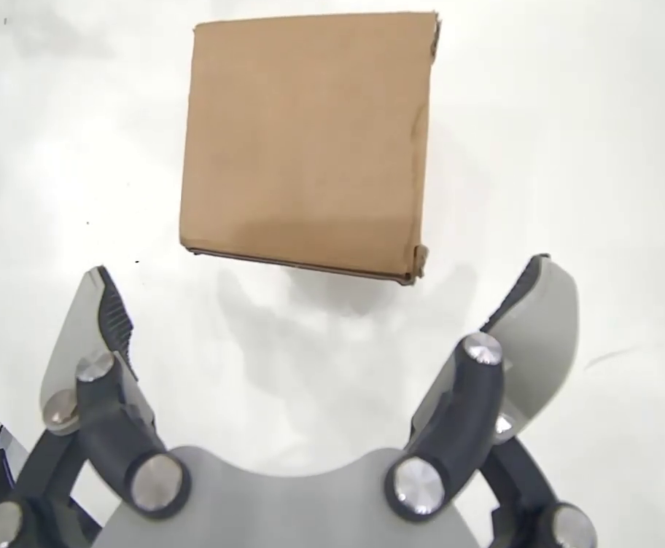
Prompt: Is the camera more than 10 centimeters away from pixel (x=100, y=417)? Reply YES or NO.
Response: NO

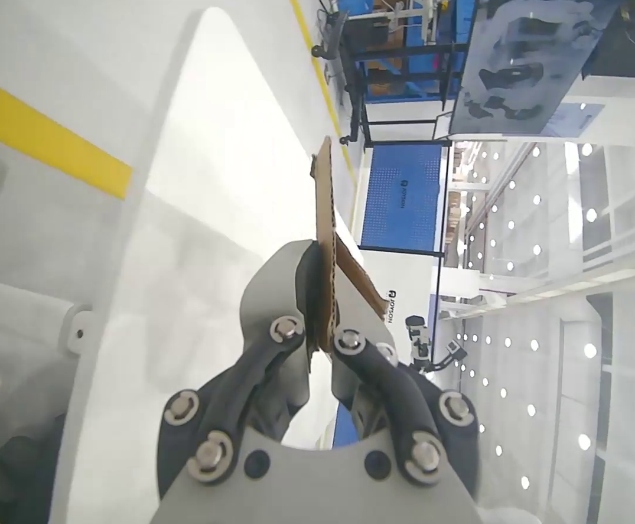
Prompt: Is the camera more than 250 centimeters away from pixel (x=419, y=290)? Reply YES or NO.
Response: YES

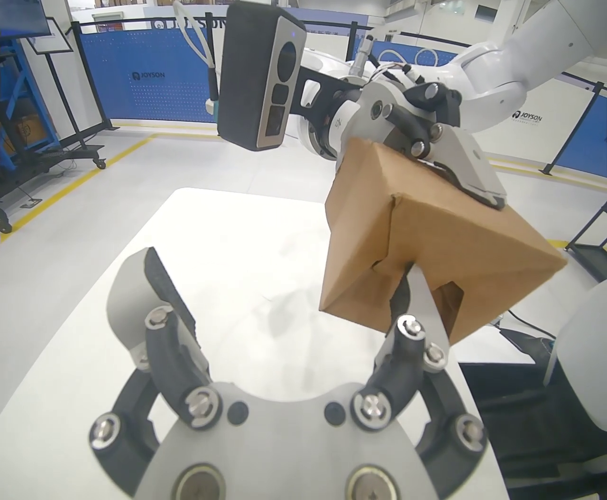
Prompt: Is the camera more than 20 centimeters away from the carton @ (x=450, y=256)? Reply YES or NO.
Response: NO

